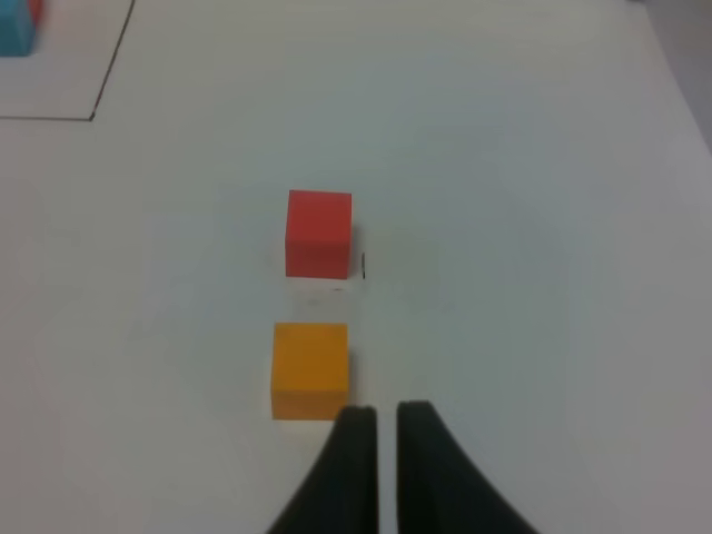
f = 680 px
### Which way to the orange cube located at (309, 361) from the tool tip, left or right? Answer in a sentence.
In the photo, the orange cube located at (309, 361) is found to the left of the gripper.

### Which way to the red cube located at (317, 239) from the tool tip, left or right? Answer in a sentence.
In the photo, the red cube located at (317, 239) is found to the left of the gripper.

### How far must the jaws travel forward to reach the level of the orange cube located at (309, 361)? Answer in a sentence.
The remaining forward travel before the fingers are even with the orange cube located at (309, 361) is 21.3 centimeters.

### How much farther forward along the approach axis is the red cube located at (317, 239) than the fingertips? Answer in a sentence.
Only counting the approach direction, the red cube located at (317, 239) is forward of the fingertip plane by 28.5 centimeters.

